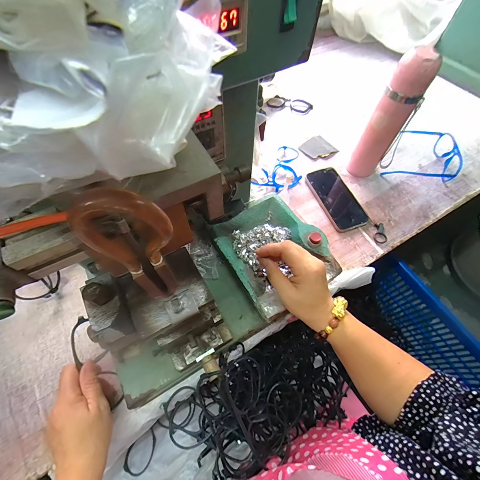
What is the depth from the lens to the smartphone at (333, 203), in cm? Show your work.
Edge pixels: (317, 170), (356, 228)
True span across the view ≈ 15.2 cm
Span in pixels = √((356 − 317)² + (228 − 170)²) = 70 px
Focal length ≈ 240 px
Depth = focal length × true span / span in pixels = 240 × 15.2 / 70 = 52.1 cm
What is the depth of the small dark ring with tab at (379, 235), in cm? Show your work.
Edge pixels: (377, 224), (381, 244)
True span across the view ≈ 4.2 cm
Span in pixels = √((381 − 377)² + (244 − 224)²) = 20 px
Depth = focal length × true span / span in pixels = 240 × 4.2 / 20 = 50.4 cm
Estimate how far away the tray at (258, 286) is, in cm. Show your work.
Edge pixels: (214, 224), (274, 318)
True span across the view ≈ 18.5 cm
Span in pixels = √((274 − 214)² + (318 − 224)²) = 112 px
Depth = focal length × true span / span in pixels = 240 × 18.5 / 112 = 39.6 cm
